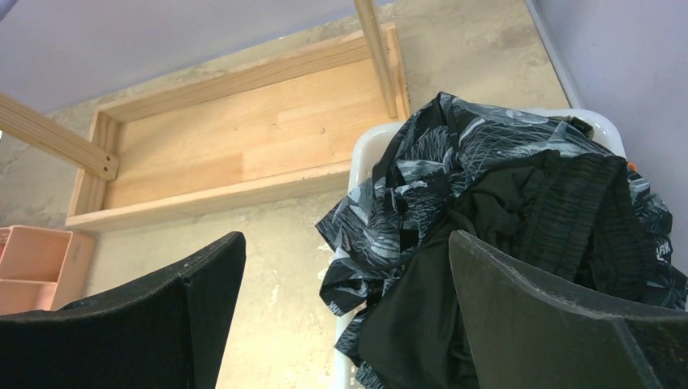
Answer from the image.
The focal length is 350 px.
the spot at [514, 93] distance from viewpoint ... 49.0 cm
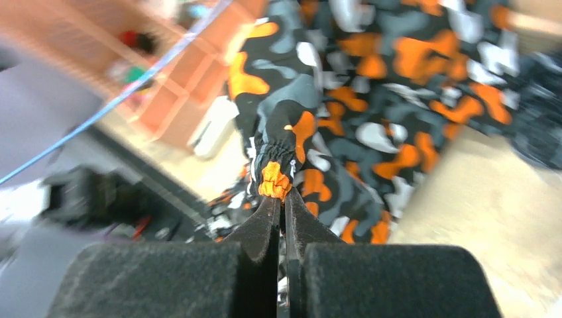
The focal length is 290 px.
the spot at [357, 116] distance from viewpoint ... 34.0 cm
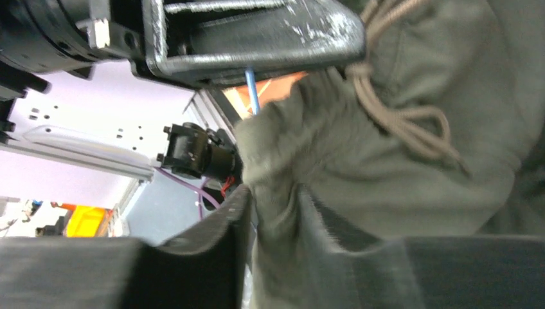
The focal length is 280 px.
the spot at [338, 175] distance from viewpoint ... 17.6 cm
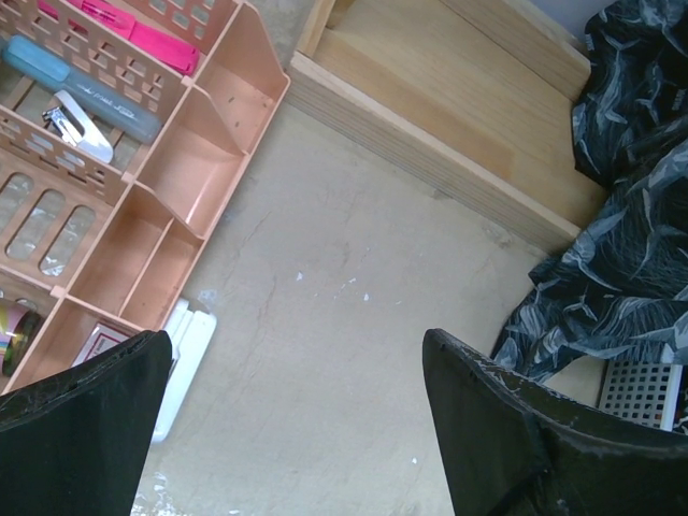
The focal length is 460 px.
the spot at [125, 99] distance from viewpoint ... 35.3 cm
